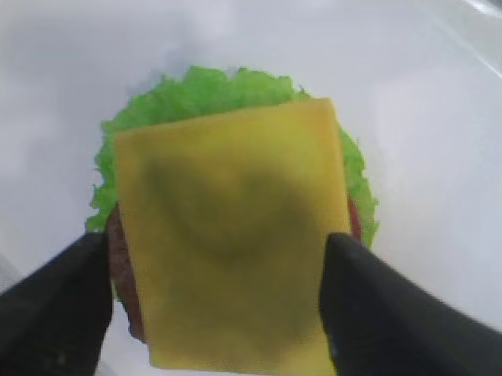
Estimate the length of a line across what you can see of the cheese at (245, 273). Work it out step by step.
True size ≈ 9.1 cm
Endpoints: (220, 113), (261, 374)
Apparent size = √((261 − 220)² + (374 − 113)²) = 264 px
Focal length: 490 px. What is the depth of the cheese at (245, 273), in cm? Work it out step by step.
Depth = focal length × true size ÷ apparent size = 490 × 9.1 ÷ 264 = 16.9 cm
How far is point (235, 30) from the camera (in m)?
0.209
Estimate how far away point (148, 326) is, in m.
0.183
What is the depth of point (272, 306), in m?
0.167
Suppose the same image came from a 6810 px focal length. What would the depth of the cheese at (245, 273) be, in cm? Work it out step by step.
Depth = focal length × true size ÷ apparent size = 6810 × 9.1 ÷ 264 = 234.7 cm
